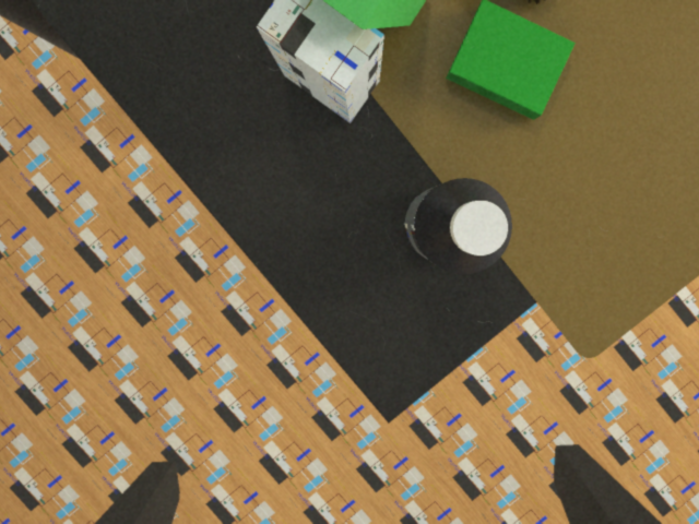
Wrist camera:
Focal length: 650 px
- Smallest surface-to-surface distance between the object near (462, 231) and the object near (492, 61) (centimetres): 8.1
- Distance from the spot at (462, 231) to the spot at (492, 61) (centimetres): 21.9
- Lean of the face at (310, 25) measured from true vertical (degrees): 90
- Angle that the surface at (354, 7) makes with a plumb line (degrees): 70
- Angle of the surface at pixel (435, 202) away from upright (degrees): 25
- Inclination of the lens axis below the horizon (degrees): 86
